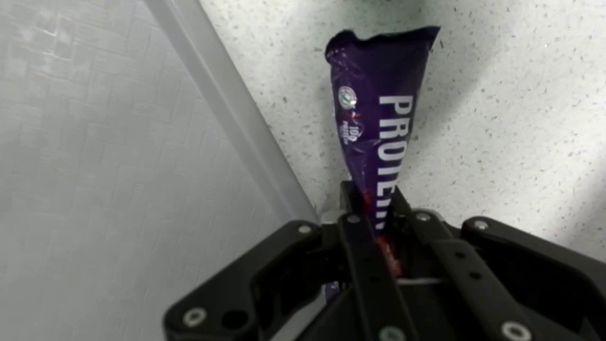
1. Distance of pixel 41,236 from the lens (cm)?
I'd estimate 16.7cm.
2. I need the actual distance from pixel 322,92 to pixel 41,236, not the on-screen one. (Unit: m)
Around 0.155m, point to point.
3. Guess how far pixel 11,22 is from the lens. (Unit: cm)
Roughly 14.0cm from the viewpoint.
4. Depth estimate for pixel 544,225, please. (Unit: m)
0.247m or so.
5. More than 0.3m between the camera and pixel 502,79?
No
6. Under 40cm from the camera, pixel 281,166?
Yes
